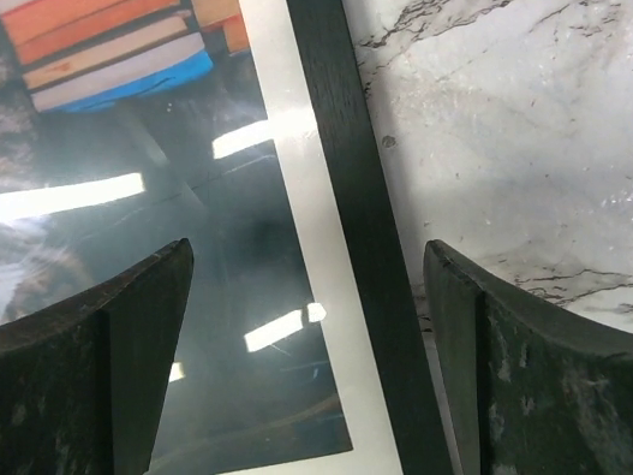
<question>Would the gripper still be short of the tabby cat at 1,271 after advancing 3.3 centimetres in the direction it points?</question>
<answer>yes</answer>
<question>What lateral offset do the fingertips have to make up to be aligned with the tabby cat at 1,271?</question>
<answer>Something like 16.7 centimetres to the left.</answer>
